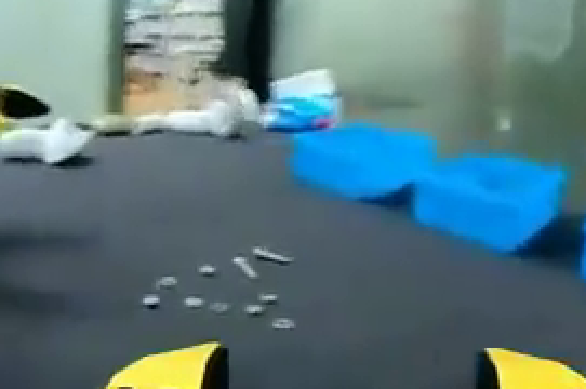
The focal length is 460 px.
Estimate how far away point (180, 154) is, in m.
0.601
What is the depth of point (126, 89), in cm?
169.2
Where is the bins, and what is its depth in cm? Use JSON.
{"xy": [364, 158], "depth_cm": 49.1}
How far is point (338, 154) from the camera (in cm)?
50.6
